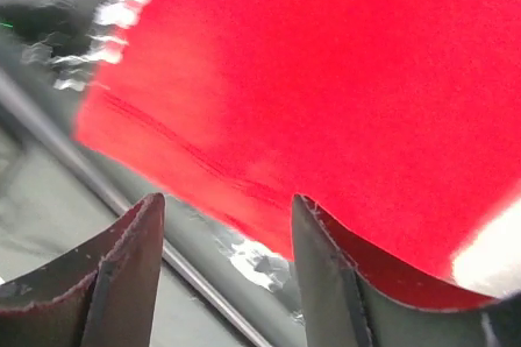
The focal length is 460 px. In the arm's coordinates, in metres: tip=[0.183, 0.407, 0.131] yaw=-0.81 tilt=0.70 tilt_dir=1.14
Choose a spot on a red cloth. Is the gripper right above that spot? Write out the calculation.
Red cloth: pixel (364, 36)
Where the gripper would land: (289, 135)
Offset right in the image ≈ 0.038 m
Offset up in the image ≈ 0.053 m
Image right, in the arm's axes = (cos(yaw), sin(yaw)) = (cos(-0.81), sin(-0.81)) = (0.689, -0.724)
Image up, in the arm's axes = (-sin(yaw), cos(yaw)) = (0.724, 0.689)
Move = offset right × image right + offset up × image up = 0.038 × (0.689, -0.724) + 0.053 × (0.724, 0.689) = (0.065, 0.009) m
New position = tip + move = (0.183, 0.407) + (0.065, 0.009) = (0.248, 0.416) m
Distance to move = √(0.065² + 0.009²) = 0.066 m
Lined up (within 0.02 m)? 0.066 ≥ 0.02, so no
